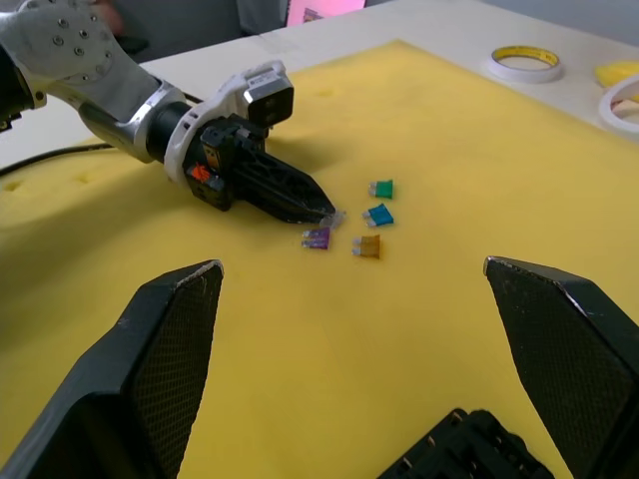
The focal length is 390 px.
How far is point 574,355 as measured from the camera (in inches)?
2.70

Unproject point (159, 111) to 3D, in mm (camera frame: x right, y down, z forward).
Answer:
(-120, -93, 291)

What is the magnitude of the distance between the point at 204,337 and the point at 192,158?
21.9cm

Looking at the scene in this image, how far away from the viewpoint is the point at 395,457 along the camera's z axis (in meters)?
0.176

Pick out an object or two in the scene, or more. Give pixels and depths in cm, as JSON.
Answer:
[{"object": "fuse box", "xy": [469, 446], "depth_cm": 15.2}]

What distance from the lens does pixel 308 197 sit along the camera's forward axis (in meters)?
0.282

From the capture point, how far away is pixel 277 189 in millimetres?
277

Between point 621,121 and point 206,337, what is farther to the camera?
point 621,121

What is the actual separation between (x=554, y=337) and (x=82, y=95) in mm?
315

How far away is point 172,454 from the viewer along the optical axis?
6.8 cm

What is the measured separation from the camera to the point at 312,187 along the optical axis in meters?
0.284

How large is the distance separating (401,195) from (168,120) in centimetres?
18.5

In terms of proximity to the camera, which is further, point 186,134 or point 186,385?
point 186,134

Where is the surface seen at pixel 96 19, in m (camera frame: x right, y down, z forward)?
(-0.151, -0.146, 0.262)

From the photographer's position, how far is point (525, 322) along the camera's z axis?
85 mm

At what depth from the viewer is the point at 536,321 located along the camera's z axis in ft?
0.266

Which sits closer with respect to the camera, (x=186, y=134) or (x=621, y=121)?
(x=186, y=134)

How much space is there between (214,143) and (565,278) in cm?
23.2
